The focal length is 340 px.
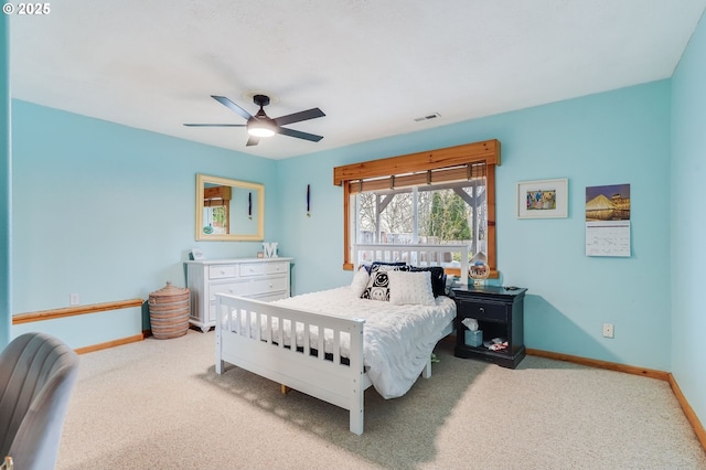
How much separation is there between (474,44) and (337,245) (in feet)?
10.3

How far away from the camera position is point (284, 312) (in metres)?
2.46

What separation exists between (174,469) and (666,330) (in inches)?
145

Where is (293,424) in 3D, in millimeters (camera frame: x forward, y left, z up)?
(2166, 377, -1207)

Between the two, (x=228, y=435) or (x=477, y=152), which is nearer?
(x=228, y=435)

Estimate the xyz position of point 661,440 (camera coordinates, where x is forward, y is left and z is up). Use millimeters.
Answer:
(1974, -1793, -1196)

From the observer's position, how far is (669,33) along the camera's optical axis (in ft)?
7.13

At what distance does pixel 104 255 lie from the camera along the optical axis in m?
3.74

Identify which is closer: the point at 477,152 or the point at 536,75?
the point at 536,75

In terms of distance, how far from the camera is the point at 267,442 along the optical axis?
6.45 ft

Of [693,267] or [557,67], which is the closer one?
[693,267]

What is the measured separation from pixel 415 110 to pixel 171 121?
2.68 metres

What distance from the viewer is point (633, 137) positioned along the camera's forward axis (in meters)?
2.93

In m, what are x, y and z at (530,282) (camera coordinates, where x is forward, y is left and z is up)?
(3.42, -1.78, -0.48)

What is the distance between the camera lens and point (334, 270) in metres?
4.88

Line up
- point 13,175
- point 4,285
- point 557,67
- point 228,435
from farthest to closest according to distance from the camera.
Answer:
point 13,175 > point 557,67 > point 228,435 > point 4,285

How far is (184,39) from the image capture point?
2195 millimetres

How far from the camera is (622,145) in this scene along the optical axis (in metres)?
2.97

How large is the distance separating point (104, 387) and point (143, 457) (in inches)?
46.3

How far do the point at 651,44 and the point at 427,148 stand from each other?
213 cm

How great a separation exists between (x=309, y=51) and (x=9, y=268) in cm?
203

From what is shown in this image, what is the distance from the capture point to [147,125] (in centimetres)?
390

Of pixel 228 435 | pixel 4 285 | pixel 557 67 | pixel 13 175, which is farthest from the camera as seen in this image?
pixel 13 175
